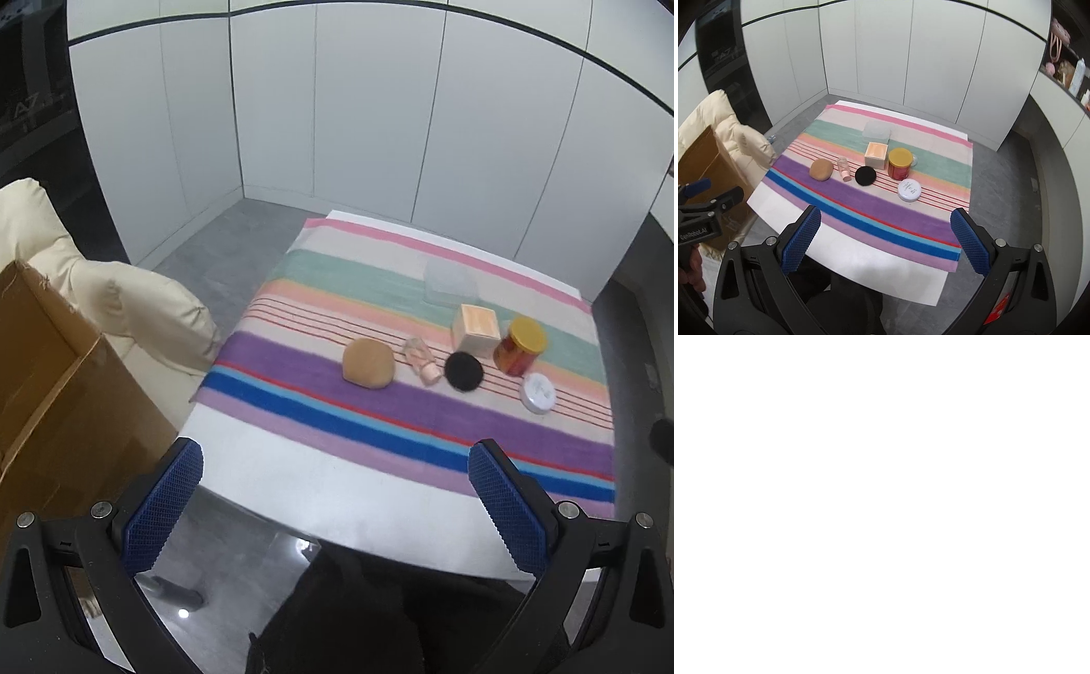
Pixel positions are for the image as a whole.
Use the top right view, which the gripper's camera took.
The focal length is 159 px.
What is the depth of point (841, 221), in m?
0.323
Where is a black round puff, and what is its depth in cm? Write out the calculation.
Location: (865, 176)
Edge pixels: (854, 176), (876, 176)
Span in the image = 876 − 854 = 22 px
Actual span ≈ 5.5 cm
Distance from the camera = focal length × actual span / span in the image = 159 × 5.5 / 22 = 39.8 cm
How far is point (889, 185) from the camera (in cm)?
38.6
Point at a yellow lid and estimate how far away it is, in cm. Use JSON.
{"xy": [900, 163], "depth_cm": 35.1}
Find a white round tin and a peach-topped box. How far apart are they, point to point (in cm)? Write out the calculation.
White round tin: at (909, 190), depth ≈ 35.9 cm
Peach-topped box: at (875, 155), depth ≈ 38.6 cm
Gap across the image ≈ 11.3 cm
Depth gap = 38.6 − 35.9 = 2.7 cm
Distance = √(gap across the image² + depth gap²) = √(11.3² + 2.7²) = 11.6 cm
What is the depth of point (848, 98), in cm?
152.1
